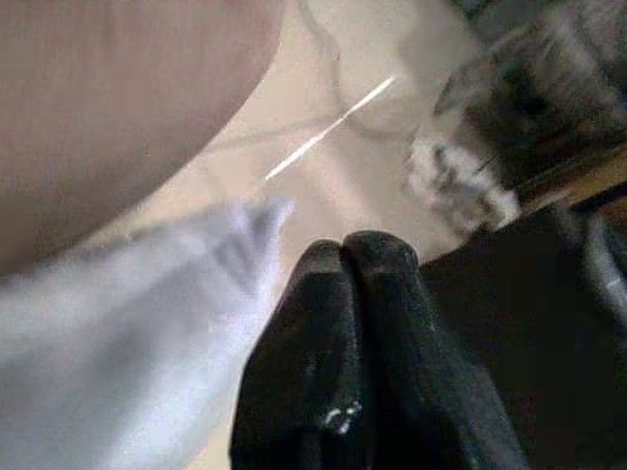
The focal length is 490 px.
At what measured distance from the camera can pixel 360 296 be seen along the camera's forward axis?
0.238 feet

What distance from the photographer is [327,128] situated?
3.463 ft

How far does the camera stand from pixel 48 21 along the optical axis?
149mm

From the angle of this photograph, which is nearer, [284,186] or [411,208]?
[284,186]

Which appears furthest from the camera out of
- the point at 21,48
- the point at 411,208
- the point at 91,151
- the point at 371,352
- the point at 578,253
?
the point at 411,208

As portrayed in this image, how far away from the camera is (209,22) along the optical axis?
21.7cm

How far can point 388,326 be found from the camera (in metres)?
0.065

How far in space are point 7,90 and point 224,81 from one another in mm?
105

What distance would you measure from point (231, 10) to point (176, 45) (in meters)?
0.051

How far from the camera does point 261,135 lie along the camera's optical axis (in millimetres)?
873

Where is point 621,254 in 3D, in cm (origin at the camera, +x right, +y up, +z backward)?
(54.4, -3.4, -87.5)

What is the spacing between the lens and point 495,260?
0.907 meters

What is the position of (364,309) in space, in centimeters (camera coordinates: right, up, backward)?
(0.7, -1.0, -7.0)

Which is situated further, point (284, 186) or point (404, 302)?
point (284, 186)

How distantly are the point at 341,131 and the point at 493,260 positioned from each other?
0.430 metres

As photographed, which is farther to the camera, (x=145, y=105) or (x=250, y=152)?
(x=250, y=152)

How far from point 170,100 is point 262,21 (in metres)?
0.094

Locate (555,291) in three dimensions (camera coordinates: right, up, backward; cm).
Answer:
(40.9, -9.6, -84.2)

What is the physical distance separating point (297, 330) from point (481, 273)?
916 mm

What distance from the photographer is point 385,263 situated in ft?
0.252

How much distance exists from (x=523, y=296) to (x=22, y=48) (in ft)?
2.870

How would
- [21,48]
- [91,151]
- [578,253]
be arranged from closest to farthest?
[21,48] → [91,151] → [578,253]

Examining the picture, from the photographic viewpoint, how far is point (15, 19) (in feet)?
0.459
